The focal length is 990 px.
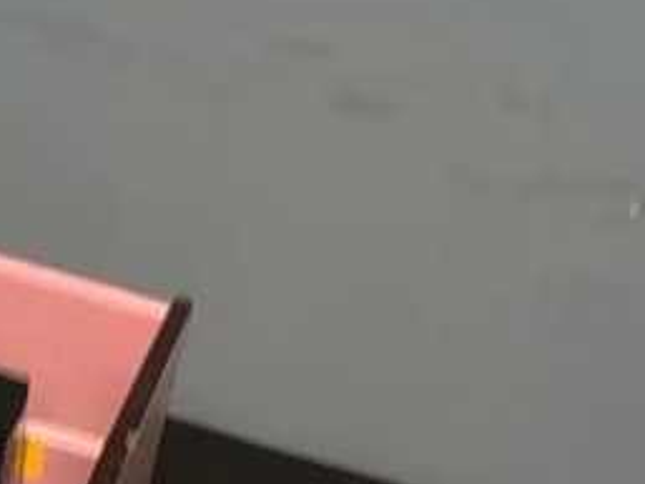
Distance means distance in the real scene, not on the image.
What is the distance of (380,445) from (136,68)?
0.679 feet

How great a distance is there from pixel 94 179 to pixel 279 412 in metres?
0.140

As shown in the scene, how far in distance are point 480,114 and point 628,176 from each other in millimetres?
65

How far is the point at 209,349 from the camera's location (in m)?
0.455

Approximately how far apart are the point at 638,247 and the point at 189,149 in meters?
0.190

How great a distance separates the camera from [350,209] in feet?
1.377

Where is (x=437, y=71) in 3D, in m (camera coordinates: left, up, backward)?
(-0.044, 0.066, -0.393)

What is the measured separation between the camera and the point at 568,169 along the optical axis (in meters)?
0.404

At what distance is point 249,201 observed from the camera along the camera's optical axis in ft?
1.385

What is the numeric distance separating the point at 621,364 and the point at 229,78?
20.9cm

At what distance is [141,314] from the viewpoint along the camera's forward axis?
27.3 cm

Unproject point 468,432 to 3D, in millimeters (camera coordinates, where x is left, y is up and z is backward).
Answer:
(-67, -89, -461)

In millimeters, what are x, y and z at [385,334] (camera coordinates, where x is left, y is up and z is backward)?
(-27, -42, -443)

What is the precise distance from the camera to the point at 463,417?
45.7 cm

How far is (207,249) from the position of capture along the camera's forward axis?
433mm

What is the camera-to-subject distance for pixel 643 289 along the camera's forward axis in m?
0.422

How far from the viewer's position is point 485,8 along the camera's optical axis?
382 mm
